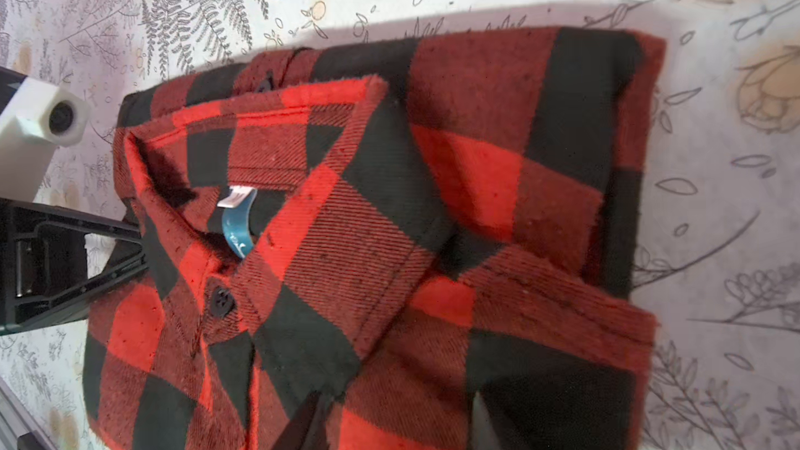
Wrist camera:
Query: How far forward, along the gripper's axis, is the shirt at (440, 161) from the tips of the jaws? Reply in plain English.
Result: Around 4.7 cm forward.
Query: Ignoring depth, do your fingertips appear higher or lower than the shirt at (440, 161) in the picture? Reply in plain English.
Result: The fingertips are lower in the picture.
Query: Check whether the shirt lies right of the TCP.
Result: Yes.
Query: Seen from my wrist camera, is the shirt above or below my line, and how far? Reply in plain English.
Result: Approximately 4.6 cm up.
